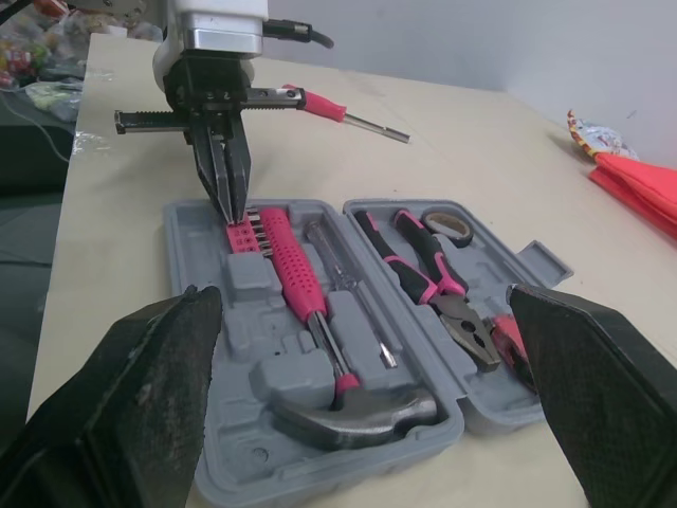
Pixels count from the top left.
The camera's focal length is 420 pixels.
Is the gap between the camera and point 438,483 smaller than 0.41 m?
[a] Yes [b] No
a
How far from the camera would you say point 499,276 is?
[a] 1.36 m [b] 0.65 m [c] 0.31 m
c
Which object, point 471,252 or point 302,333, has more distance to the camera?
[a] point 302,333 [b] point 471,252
b
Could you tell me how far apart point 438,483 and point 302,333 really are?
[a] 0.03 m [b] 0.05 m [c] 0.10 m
c
